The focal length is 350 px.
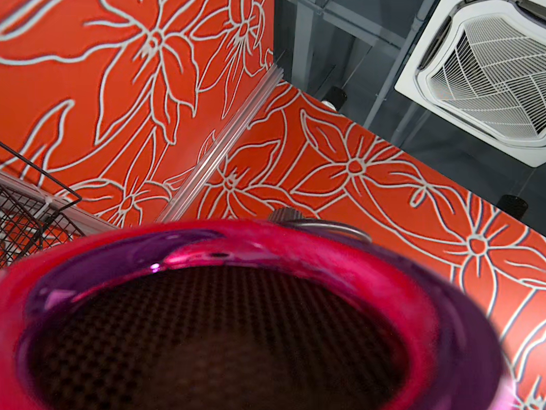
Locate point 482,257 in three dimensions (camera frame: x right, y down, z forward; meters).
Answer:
(0.433, 0.107, 0.823)

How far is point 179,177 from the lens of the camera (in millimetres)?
787

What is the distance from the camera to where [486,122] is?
2.320 m

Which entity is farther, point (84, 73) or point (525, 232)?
point (525, 232)

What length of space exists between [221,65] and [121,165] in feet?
0.894

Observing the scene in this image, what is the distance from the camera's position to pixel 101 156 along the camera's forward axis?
19.67 inches

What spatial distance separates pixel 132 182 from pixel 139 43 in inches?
9.81

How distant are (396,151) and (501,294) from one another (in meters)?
0.350

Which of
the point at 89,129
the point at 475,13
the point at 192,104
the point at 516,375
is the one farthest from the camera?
the point at 475,13

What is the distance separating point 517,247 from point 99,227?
0.852 m

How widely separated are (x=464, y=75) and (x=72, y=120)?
2231 mm

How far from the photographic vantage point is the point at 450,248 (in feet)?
2.712

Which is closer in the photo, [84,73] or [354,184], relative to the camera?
[84,73]

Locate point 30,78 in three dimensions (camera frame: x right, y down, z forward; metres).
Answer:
(-0.257, -0.126, 0.332)

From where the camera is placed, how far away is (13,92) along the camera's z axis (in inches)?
12.72

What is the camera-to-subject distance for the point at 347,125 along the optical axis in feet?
2.951

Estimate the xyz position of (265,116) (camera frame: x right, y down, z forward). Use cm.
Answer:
(-2.9, -21.2, 90.7)

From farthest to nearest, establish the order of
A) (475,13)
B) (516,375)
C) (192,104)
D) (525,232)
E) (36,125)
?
(475,13), (525,232), (516,375), (192,104), (36,125)

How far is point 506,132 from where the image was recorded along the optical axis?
7.524 feet

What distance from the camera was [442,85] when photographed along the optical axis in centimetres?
229.5

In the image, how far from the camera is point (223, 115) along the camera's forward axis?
0.815 metres

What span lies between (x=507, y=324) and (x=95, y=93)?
0.867 metres

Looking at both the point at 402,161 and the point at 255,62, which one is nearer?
the point at 255,62
